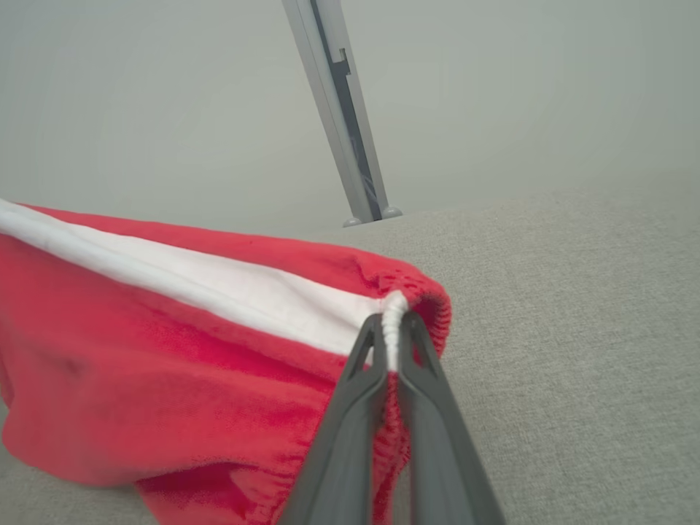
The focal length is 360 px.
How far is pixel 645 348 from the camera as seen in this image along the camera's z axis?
0.541ft

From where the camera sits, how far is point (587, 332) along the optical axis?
0.184m

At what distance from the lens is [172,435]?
0.138 meters

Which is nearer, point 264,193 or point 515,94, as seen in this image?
point 515,94

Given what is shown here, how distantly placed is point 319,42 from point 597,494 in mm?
609

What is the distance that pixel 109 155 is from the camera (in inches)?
25.43

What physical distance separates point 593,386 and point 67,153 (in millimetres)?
800

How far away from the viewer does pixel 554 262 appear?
24.0 cm

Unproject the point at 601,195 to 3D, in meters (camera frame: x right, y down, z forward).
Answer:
(0.228, -0.061, 0.306)

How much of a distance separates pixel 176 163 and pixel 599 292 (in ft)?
2.144

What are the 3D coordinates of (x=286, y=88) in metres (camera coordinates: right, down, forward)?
(-0.096, -0.264, 0.577)

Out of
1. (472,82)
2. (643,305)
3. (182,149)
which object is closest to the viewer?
(643,305)

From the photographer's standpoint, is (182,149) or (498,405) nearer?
(498,405)

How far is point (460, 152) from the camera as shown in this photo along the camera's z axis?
610 millimetres

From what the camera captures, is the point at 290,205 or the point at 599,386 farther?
the point at 290,205

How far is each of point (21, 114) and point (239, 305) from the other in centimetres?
72.1

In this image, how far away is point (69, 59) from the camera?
1.875ft

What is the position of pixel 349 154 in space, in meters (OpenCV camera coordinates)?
(0.000, -0.184, 0.631)

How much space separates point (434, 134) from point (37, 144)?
2.150ft

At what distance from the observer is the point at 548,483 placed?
130 millimetres

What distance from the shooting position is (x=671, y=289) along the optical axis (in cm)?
19.2

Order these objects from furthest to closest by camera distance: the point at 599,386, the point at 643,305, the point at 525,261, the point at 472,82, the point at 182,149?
the point at 182,149, the point at 472,82, the point at 525,261, the point at 643,305, the point at 599,386

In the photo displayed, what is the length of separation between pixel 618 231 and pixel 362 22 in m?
0.457
